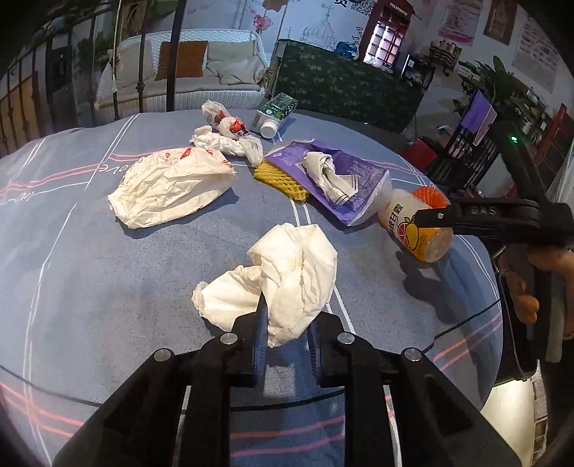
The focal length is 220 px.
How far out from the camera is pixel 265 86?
110.2cm

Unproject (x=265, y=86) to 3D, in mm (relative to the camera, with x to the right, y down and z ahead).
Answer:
(-139, -952, 1103)

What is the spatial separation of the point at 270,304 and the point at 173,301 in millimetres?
102

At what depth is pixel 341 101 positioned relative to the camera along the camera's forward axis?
198.8cm

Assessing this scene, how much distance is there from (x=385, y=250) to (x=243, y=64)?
1.53 m

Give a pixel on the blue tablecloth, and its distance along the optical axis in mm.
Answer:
(108, 287), 141 mm

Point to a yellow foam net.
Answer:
[280,179]

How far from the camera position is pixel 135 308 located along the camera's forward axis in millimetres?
140

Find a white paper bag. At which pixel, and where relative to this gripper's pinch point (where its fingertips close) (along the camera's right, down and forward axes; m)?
[172,186], offset (-0.113, -0.089, 0.059)

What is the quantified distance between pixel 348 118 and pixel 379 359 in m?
2.65

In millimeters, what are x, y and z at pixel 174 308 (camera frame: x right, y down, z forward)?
(-89, 52, 152)

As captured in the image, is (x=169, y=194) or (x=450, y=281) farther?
(x=450, y=281)

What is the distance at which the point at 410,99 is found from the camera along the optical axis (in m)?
2.04

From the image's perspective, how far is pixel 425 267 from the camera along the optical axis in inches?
9.55

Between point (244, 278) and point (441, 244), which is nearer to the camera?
point (244, 278)

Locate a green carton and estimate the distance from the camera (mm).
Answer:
(274, 112), 341 mm

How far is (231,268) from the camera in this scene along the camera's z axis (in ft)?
0.61

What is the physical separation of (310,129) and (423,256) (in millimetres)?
338

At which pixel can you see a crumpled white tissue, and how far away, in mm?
[298, 269], 106 mm

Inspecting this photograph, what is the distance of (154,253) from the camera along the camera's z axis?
175 mm

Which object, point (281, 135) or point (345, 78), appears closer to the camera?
point (281, 135)

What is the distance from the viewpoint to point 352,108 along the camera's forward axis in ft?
6.81
